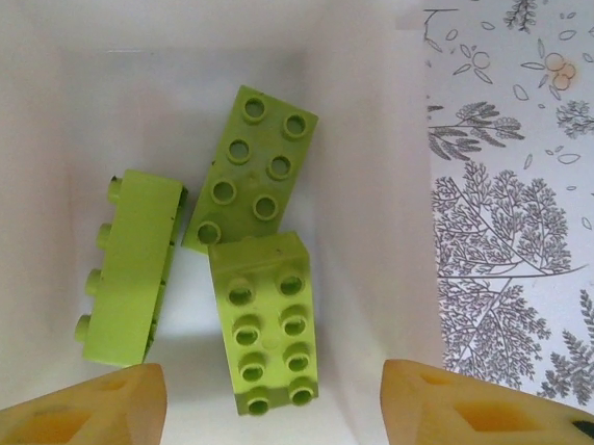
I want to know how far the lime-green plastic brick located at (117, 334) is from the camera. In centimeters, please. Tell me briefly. Approximately 13.1 cm.
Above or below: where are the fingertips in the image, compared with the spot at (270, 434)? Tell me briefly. In the image, the fingertips are above the spot at (270, 434).
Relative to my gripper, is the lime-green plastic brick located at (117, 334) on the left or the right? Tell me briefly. Pretty sure it's left.
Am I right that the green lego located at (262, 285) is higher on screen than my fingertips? Yes.
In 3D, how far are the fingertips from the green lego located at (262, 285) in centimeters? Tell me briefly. It measures 4.1 cm.
